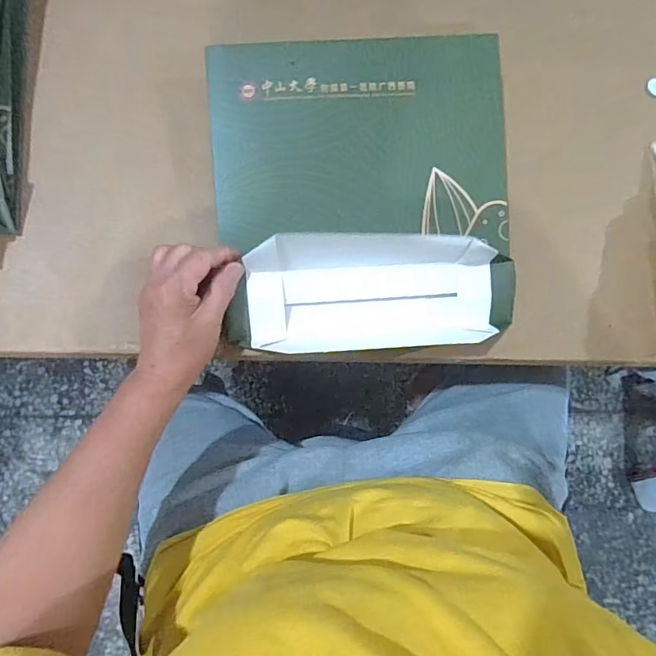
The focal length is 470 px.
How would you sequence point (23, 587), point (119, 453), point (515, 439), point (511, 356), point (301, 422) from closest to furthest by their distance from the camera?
point (23, 587), point (119, 453), point (511, 356), point (515, 439), point (301, 422)

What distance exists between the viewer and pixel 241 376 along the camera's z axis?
1.08 meters

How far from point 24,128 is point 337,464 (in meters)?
0.44

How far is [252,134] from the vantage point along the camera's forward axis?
421mm

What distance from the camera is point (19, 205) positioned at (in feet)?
1.40

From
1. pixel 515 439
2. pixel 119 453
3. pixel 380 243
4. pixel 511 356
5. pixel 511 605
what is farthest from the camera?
pixel 515 439

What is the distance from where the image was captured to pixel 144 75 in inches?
17.98

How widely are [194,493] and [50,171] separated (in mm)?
343

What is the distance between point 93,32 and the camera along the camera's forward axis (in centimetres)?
45.5

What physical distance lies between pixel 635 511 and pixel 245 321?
1.14m

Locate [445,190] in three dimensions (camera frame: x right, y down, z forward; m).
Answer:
(0.109, -0.127, 0.433)

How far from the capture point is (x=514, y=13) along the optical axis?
49.7cm

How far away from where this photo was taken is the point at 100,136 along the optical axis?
447mm

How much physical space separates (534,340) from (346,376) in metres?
0.67

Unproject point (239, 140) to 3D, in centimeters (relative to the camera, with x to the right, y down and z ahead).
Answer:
(-7.9, -16.7, 41.9)

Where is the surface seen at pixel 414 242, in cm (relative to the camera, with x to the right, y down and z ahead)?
(7.4, -7.3, 39.9)

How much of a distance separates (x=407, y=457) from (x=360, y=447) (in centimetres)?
4.9

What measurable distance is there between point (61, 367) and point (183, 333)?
2.792 ft

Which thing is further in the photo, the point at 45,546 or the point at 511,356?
the point at 511,356

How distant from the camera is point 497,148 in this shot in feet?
1.41

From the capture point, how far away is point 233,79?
41.8cm

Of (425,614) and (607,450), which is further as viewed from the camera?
(607,450)

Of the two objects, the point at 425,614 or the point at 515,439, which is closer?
the point at 425,614
